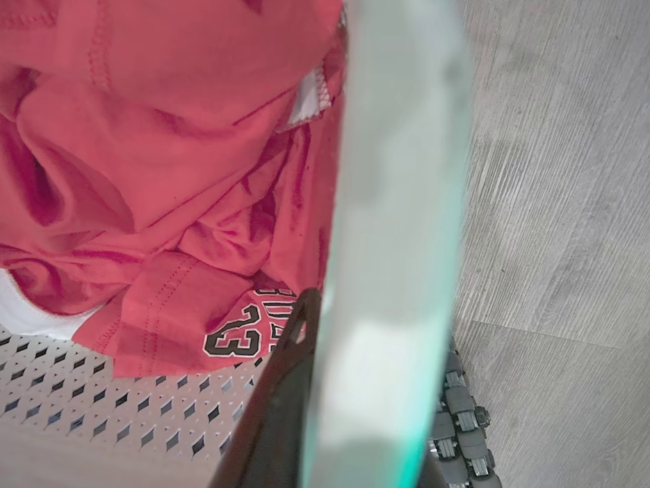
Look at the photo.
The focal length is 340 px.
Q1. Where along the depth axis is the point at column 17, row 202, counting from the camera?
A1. The depth is 138 mm.

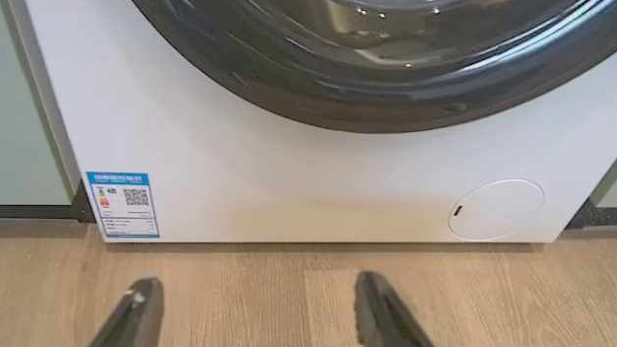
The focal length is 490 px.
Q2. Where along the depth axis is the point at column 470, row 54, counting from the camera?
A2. The depth is 429 mm.

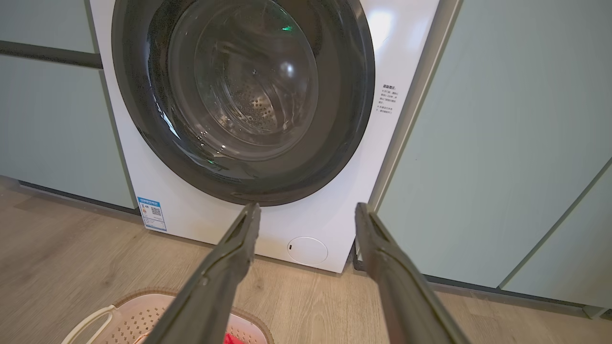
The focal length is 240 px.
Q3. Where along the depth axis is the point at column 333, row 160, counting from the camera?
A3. The depth is 455 mm.

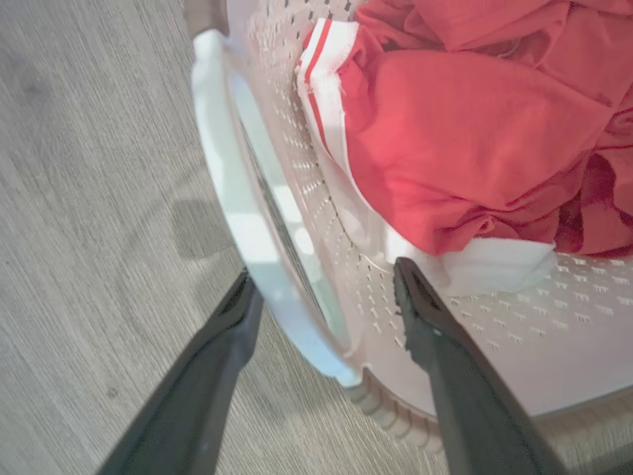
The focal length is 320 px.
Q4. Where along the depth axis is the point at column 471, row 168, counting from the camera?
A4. The depth is 179 mm.

